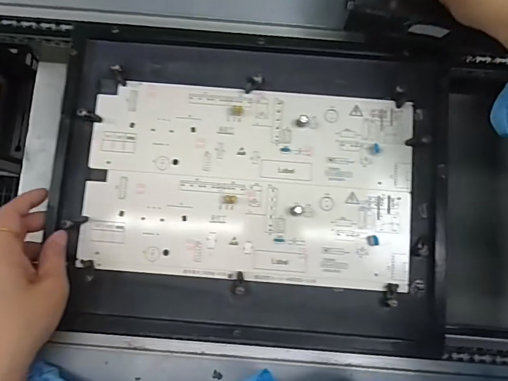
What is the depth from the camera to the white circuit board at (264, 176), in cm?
36.2
